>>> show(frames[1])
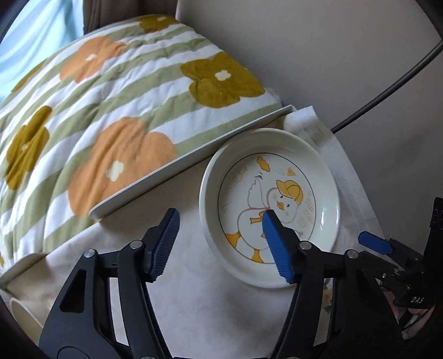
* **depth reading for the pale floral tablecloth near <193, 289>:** 13 centimetres.
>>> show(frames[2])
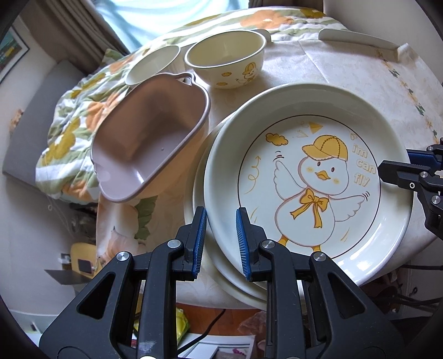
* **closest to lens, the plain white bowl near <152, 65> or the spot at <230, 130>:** The spot at <230, 130>.
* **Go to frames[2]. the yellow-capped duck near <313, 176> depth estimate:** 13 centimetres.
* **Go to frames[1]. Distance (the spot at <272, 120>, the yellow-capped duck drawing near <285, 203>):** 10 centimetres.
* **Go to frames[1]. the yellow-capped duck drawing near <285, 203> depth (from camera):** 19 centimetres.
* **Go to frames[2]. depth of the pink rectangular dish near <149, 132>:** 23 centimetres.
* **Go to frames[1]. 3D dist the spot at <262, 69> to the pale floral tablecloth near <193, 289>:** 75 centimetres.
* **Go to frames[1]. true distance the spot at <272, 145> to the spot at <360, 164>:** 55 centimetres.
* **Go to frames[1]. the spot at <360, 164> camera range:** 50 centimetres.
